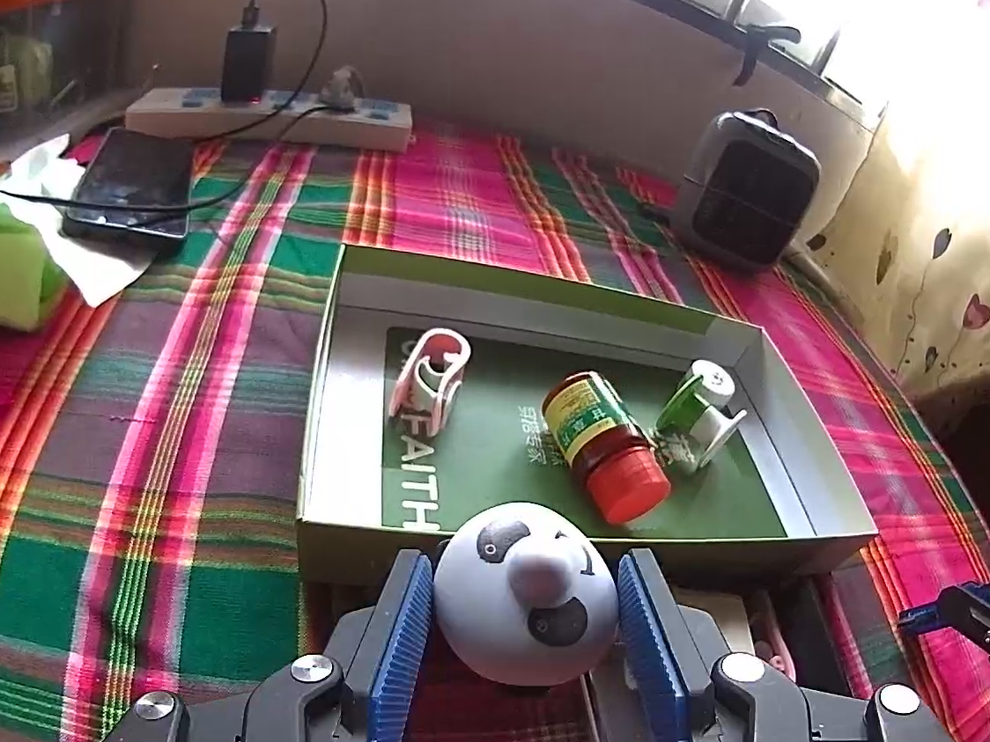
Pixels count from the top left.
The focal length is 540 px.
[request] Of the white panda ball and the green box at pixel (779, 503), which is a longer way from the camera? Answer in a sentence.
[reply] Comparing how far the white panda ball and the green box at pixel (779, 503) are from the camera, the farther is the green box.
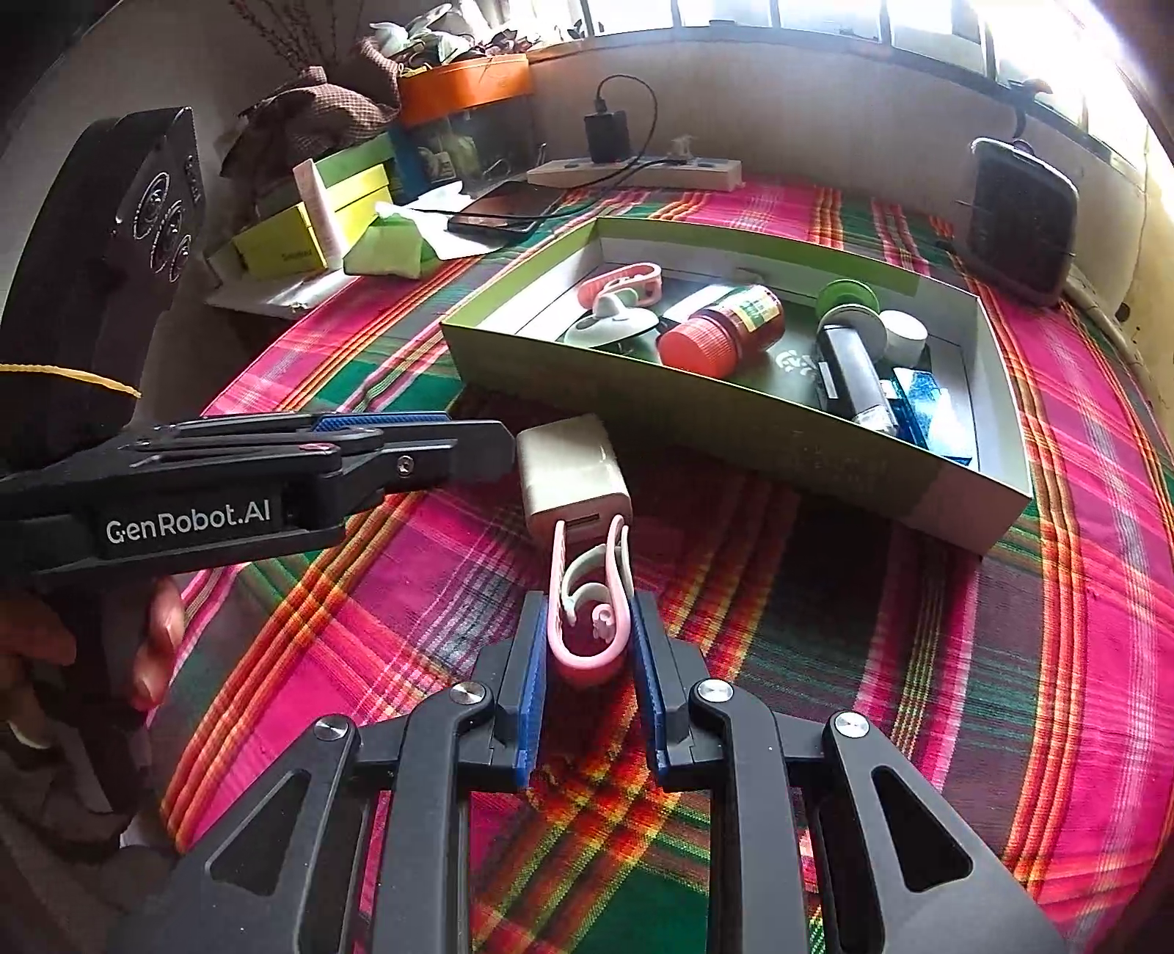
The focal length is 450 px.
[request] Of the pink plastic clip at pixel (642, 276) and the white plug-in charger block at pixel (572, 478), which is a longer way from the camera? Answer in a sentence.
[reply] Comparing how far the pink plastic clip at pixel (642, 276) and the white plug-in charger block at pixel (572, 478) are from the camera, the farther is the pink plastic clip.
